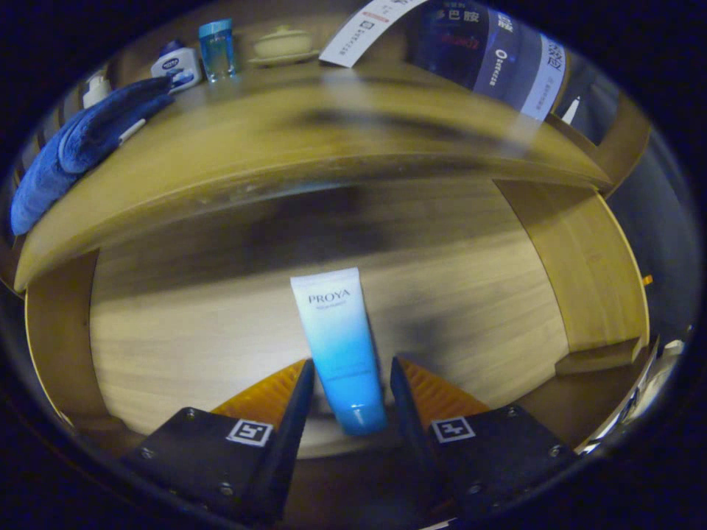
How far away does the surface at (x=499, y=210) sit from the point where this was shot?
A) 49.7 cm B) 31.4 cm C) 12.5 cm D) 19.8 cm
D
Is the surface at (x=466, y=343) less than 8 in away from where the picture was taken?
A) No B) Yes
B
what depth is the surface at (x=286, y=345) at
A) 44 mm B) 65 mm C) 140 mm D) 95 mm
C
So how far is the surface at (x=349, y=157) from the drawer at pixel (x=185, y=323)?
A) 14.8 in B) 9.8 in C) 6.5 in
C
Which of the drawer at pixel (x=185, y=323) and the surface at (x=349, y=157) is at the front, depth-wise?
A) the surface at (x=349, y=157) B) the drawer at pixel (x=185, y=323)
A
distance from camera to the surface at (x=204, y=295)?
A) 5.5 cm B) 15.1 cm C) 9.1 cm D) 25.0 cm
B
